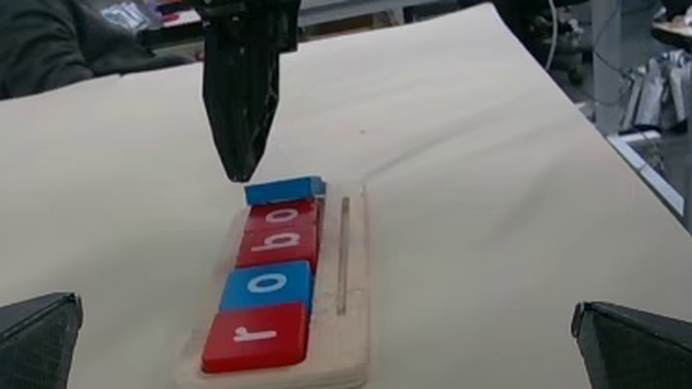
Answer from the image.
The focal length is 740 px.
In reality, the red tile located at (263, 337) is 31mm wide.
